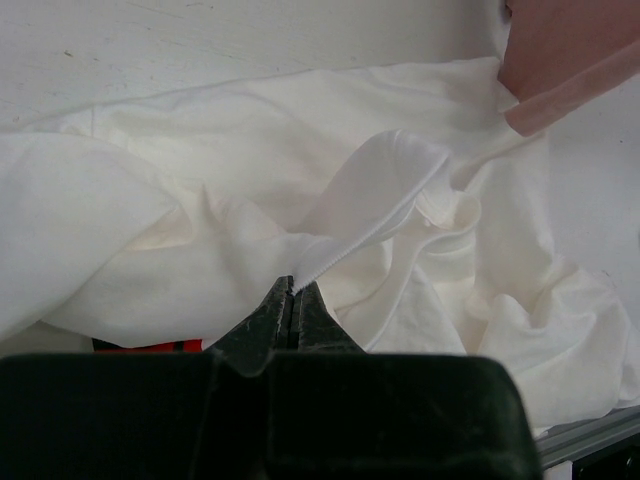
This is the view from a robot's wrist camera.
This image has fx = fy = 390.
Point 178,203 is how far from the camera? Report lengths in m. Number only.
0.207
So which is further, point 141,258 or point 389,81?
point 389,81
Compute the depth of point 363,105 in camera coordinates. Report lengths in m. Number only.
0.282
In this image, which is closer: point 469,152 or point 178,105?
point 178,105
How far does point 501,99 lie from the point of view of this shot? Report lengths in m. Number only.
0.332
Work out how far point 178,203 is from point 501,99. Report lengths in m. Number only.
0.282
Please compute the straight-line distance between point 469,152 and point 141,258. Report lengths in m. Number only.
0.255
